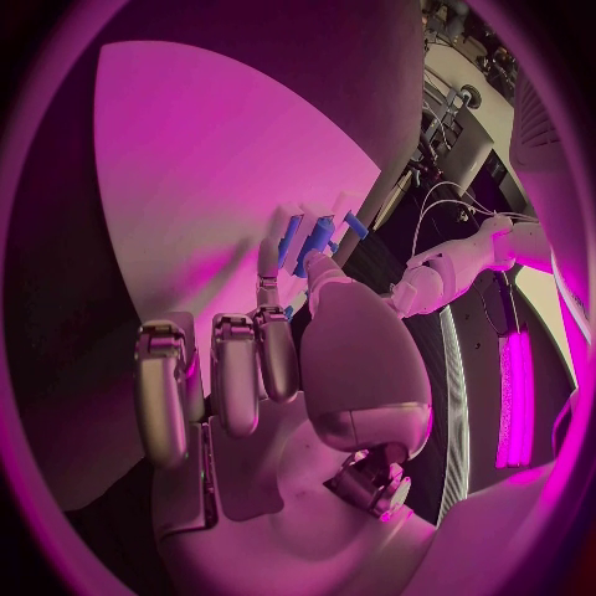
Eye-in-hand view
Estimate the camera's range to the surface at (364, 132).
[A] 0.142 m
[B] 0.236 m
A
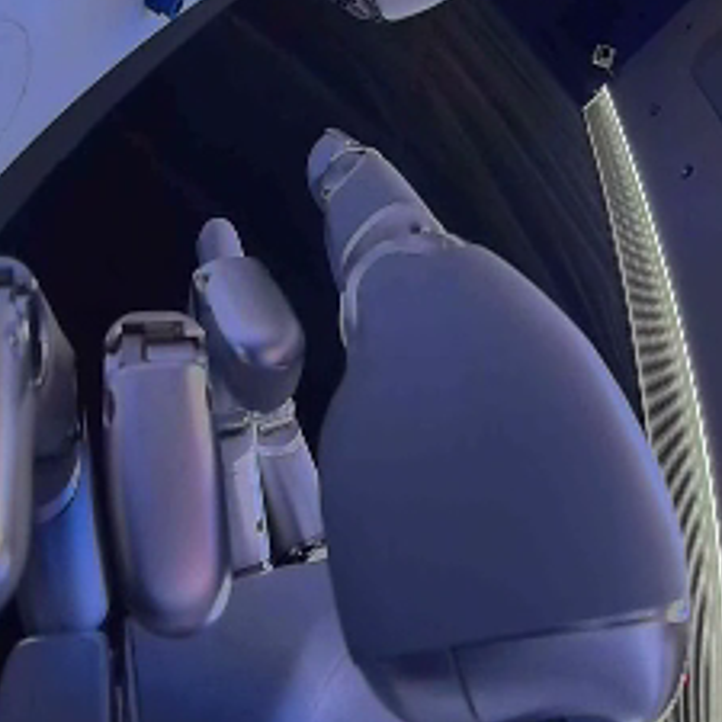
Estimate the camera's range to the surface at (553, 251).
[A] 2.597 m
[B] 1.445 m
B
